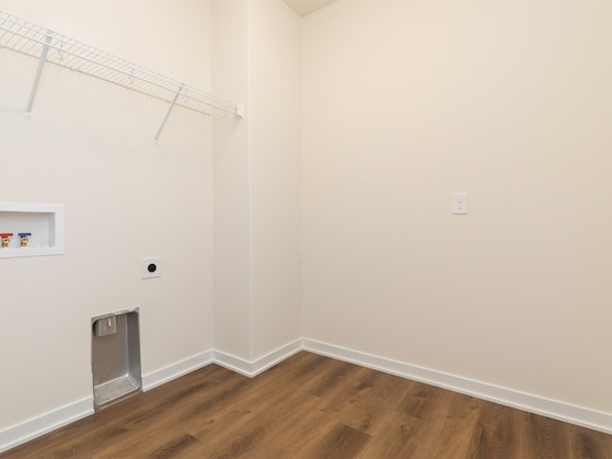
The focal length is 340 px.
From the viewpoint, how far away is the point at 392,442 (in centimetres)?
160

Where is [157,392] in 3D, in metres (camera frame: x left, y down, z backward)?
(0.90, 0.99, -2.00)

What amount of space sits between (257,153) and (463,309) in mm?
1631

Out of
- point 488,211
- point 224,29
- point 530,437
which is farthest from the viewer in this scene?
point 224,29

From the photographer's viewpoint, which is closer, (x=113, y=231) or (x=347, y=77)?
(x=113, y=231)

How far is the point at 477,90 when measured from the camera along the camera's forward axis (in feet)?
6.49

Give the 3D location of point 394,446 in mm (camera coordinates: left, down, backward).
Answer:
(-405, 997, -1567)

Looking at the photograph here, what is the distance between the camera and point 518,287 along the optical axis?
74.5 inches

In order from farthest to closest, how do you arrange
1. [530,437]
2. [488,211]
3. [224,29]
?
[224,29]
[488,211]
[530,437]

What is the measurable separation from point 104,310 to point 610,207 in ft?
8.70

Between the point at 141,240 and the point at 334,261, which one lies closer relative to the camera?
the point at 141,240

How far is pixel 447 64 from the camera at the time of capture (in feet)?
6.79

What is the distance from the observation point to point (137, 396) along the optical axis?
195 centimetres

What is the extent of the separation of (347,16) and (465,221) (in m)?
1.69

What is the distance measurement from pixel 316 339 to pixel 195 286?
1038 mm

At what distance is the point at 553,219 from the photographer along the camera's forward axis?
1.80 metres

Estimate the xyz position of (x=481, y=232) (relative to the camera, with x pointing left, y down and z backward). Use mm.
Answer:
(-1008, 19, -1989)

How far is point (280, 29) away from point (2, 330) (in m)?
2.50

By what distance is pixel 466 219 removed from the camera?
2.03 meters

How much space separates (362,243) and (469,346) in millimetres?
902

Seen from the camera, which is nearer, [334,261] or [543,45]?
[543,45]

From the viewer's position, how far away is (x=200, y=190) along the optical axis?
237 cm

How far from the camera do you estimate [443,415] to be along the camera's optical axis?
181 centimetres
